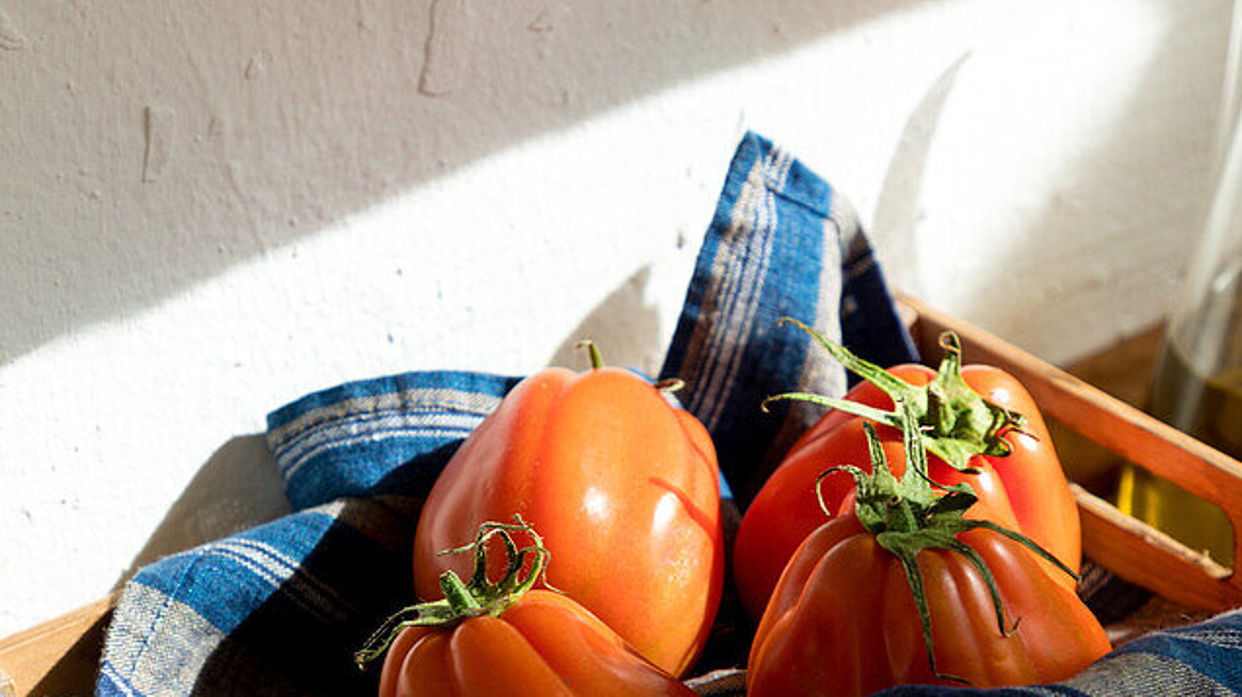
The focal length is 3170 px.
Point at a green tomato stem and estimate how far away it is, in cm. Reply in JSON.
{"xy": [473, 592], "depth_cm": 68.9}
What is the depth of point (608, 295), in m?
0.886
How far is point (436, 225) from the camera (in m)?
0.837
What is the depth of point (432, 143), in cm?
82.3
